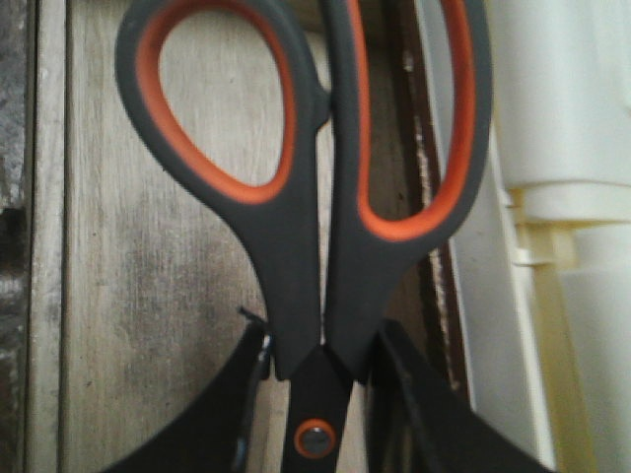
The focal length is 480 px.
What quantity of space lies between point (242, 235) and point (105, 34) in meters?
0.188

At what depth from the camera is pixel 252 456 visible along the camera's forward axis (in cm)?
6.6

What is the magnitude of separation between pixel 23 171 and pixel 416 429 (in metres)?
0.195

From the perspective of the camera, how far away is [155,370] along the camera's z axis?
0.215 m

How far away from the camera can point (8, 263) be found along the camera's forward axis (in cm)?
19.2

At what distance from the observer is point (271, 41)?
0.296 ft

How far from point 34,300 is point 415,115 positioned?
0.574ft

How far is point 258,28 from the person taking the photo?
90 mm

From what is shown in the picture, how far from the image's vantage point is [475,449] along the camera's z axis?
6.8 centimetres

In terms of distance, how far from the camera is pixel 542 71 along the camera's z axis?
6.63 inches

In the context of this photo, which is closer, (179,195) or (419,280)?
(419,280)

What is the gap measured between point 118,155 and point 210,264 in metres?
0.067

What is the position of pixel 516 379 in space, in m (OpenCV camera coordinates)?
(0.068, 0.053, 0.169)

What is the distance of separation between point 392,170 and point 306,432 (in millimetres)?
127

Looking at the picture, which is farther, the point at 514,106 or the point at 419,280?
the point at 419,280

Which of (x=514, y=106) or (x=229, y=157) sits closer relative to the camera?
(x=514, y=106)

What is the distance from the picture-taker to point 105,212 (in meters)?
0.221

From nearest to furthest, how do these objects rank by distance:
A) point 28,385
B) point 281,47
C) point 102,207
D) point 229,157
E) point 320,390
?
point 281,47 < point 320,390 < point 28,385 < point 102,207 < point 229,157

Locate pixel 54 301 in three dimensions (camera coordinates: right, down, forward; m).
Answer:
(-0.110, 0.031, 0.202)

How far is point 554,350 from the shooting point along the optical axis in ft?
0.560

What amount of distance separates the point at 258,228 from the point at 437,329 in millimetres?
114

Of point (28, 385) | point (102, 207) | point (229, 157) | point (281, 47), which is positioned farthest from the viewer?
point (229, 157)

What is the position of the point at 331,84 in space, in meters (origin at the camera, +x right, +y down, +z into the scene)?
(0.002, -0.027, 0.093)
